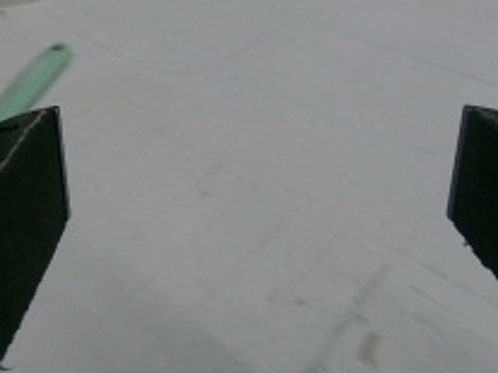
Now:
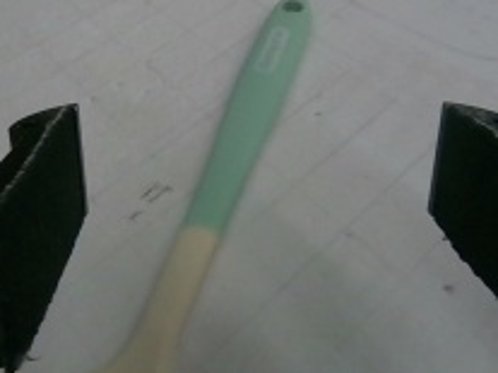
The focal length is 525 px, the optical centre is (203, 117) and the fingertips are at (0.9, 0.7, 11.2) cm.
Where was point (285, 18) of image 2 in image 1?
[48, 54]
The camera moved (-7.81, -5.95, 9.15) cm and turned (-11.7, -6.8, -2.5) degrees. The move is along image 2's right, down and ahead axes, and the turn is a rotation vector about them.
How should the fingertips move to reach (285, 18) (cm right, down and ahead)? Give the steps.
Same point in image 1: (48, 54)
Lens distortion: small
Without the rotation = (48, 54) rotated by (11.7, 6.8, 2.5) degrees = (114, -61)
Shift in x = 114 - 285 = -171 px
Pixels from centre = 114 - 203 = -89 px
Depth = (focal length * move right - pixels from centre * move ahead) / shift = (525 * (-7.81) - (-89) * 9.15) / (-171) = (-4100.25 - (-814.35)) / (-171) = -3285.9 / (-171) = 19.2 cm
Right of the camera = (x - centre x) * depth / focal length = (285 - 203) * 19.2 / 525 = 3.0 cm
Down from the camera = (y - centre y) * depth / focal length = (18 - 117) * 19.2 / 525 = -3.6 cm
Offset = (right, down, depth) - fingertips = (3.0, -3.6, 19.2) - (0.9, 0.7, 11.2) = (2.1, -4.3, 8.0) cm
Between the fingers? no
